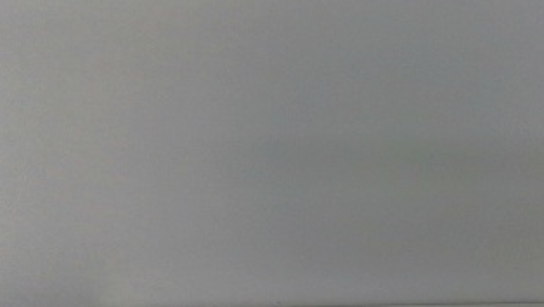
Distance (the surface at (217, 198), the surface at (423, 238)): 0.177 m
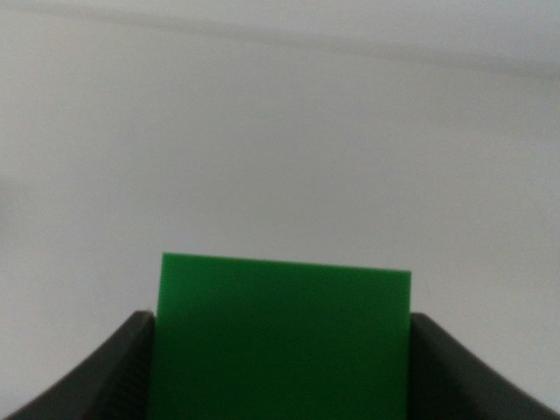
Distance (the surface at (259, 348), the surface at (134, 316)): 0.028 m
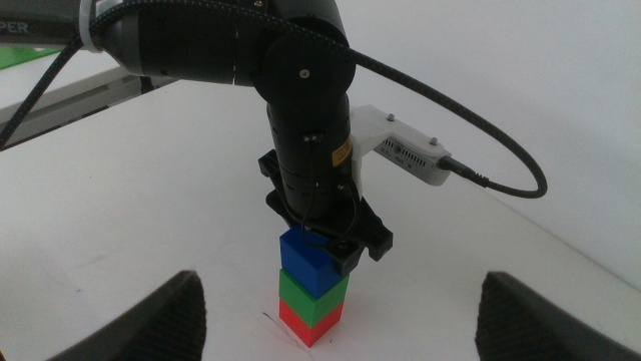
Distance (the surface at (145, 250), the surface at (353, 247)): 0.306 m
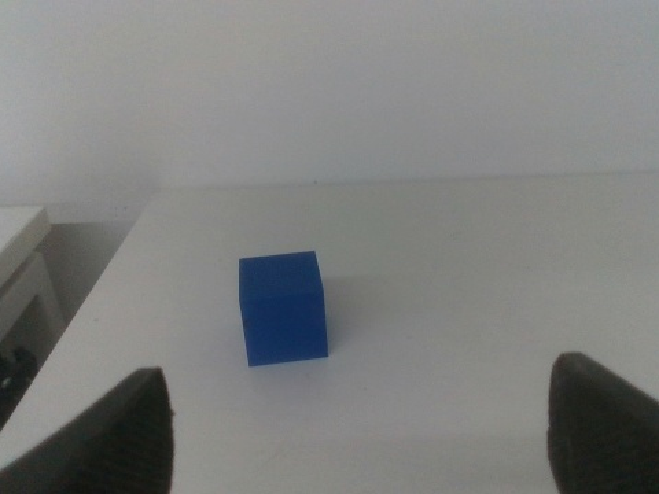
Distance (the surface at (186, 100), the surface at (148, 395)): 0.542 m
